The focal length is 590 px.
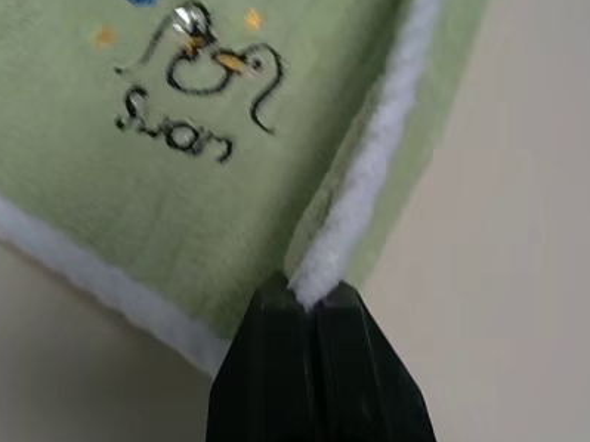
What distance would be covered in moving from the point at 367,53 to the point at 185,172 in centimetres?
5.8

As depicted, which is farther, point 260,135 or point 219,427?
point 260,135

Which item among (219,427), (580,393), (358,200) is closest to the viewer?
(219,427)

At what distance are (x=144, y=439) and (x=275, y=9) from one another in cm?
12.2

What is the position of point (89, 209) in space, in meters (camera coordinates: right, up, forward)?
(-0.051, 0.003, 0.140)

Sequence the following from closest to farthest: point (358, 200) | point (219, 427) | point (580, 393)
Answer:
point (219, 427) < point (358, 200) < point (580, 393)

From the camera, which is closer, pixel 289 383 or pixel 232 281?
pixel 289 383

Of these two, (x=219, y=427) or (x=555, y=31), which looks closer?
(x=219, y=427)

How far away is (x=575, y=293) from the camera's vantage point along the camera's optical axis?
17.9cm

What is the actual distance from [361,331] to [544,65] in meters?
0.146

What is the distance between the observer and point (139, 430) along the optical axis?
0.153 meters

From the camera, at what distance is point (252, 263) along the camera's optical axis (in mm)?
138

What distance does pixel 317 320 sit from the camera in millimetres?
96

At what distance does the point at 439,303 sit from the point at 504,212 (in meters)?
0.036

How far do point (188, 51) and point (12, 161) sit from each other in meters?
0.054

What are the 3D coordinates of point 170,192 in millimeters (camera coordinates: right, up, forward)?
(-31, 7, 143)

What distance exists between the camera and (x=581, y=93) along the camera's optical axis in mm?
198

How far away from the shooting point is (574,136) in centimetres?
19.3

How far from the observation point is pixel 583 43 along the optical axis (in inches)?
8.02

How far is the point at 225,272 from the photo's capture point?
0.137 m

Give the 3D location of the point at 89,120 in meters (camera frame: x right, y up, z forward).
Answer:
(-0.053, 0.026, 0.147)

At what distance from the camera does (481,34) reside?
19.9 centimetres
